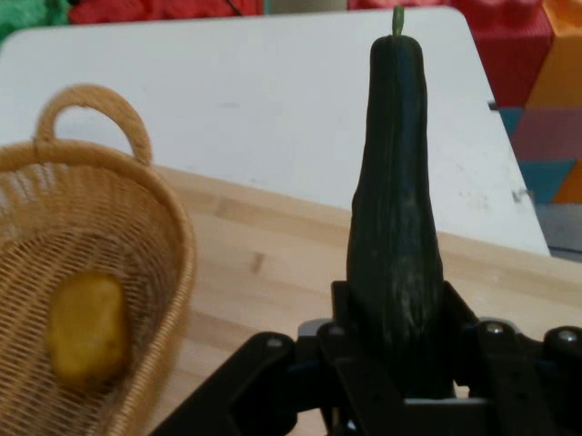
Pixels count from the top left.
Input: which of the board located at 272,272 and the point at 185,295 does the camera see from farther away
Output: The board located at 272,272.
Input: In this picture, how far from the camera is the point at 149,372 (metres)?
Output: ~0.347 metres.
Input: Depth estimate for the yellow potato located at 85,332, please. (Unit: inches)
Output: ~15.1 inches.
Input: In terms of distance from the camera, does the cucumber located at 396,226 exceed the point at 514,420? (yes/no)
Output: Yes.
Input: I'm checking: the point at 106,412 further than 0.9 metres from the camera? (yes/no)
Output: No.
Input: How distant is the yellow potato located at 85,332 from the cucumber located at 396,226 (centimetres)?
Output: ~28.9 centimetres.
